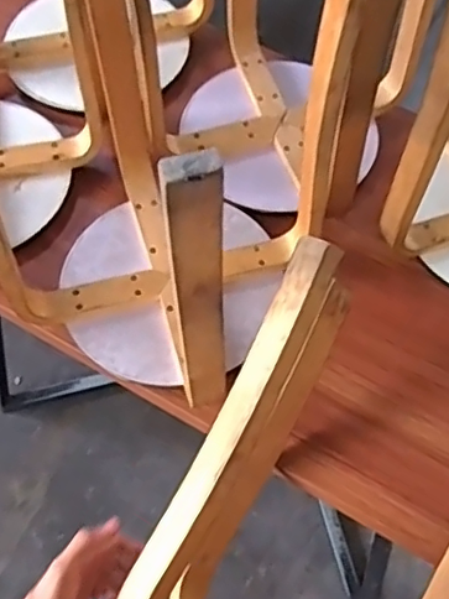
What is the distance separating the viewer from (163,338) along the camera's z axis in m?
0.854

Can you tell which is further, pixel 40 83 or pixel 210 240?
pixel 40 83

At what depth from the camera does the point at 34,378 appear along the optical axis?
166.5 cm

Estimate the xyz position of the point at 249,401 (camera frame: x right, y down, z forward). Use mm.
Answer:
(20, 81, 535)

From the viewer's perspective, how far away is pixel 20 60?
1127mm

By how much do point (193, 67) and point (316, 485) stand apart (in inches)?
27.27

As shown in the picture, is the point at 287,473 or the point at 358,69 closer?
the point at 358,69

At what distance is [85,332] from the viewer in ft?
2.850

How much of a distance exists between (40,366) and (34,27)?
2.615 ft

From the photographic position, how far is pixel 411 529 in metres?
0.756

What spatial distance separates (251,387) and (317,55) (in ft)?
1.084

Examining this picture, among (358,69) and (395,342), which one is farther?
(395,342)

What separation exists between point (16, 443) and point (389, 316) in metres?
1.019

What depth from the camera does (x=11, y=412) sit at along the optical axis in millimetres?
1591

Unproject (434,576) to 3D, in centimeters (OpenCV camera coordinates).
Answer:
(23.2, 30.5, 73.3)

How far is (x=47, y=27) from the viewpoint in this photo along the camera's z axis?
1.161 meters

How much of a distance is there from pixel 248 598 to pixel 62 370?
2.283 ft

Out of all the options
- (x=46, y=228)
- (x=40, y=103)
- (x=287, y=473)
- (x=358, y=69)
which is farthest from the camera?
(x=40, y=103)

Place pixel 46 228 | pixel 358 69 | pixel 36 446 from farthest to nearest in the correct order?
pixel 36 446 → pixel 46 228 → pixel 358 69

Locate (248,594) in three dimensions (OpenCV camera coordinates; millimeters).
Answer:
(50, 625, 1415)

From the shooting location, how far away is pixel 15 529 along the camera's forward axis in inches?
58.35

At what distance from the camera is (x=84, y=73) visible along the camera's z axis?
0.880m

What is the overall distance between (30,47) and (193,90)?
0.269m
